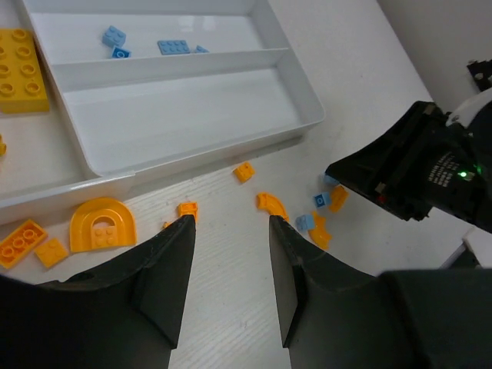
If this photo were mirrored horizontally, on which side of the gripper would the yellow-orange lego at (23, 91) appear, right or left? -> Right
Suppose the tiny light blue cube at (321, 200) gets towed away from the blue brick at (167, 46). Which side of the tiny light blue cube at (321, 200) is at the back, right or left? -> Left
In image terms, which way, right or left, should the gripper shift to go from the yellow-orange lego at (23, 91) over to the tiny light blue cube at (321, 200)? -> Right
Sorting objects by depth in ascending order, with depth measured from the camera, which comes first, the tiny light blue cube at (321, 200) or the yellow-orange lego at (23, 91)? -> The yellow-orange lego
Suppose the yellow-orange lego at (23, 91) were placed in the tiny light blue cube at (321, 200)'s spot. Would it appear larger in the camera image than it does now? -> No
